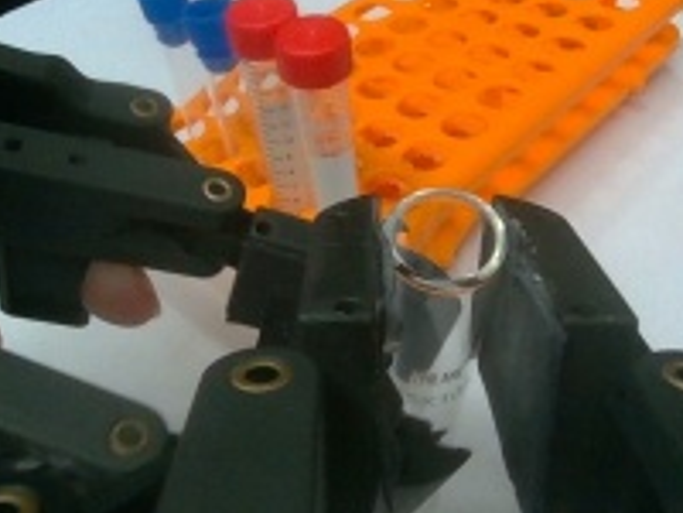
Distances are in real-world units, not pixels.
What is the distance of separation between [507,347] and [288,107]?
139 millimetres

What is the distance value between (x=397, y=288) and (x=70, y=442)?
1.58 inches

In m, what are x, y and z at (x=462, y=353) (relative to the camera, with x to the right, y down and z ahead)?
(0.015, 0.012, 0.094)

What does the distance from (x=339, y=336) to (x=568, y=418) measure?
0.080 ft

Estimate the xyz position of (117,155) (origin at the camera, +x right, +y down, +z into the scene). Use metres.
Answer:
(-0.039, -0.018, 0.130)

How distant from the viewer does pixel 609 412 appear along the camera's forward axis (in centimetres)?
7.3

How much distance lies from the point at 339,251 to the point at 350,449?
0.023 metres

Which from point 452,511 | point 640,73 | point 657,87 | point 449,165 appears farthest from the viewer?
point 657,87

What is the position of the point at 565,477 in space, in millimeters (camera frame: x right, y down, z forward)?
(23, 23, 77)

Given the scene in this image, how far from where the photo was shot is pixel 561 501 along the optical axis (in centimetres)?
7.9

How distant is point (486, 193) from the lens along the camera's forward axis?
0.284 m

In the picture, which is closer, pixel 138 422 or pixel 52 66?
pixel 138 422

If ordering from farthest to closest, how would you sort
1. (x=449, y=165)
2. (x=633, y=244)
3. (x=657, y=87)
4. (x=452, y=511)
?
1. (x=657, y=87)
2. (x=633, y=244)
3. (x=449, y=165)
4. (x=452, y=511)

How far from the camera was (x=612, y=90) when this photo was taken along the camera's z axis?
32.1 cm

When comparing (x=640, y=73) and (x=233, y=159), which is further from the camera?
(x=640, y=73)

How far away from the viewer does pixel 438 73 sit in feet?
0.988

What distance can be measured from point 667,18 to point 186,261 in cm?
27.2

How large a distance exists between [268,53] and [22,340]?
16.5 cm

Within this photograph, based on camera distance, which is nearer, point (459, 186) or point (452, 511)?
point (452, 511)

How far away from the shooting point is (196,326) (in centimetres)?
28.8

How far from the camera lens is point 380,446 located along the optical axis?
80mm

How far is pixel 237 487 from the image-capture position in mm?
56

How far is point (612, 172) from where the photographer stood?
1.036 feet
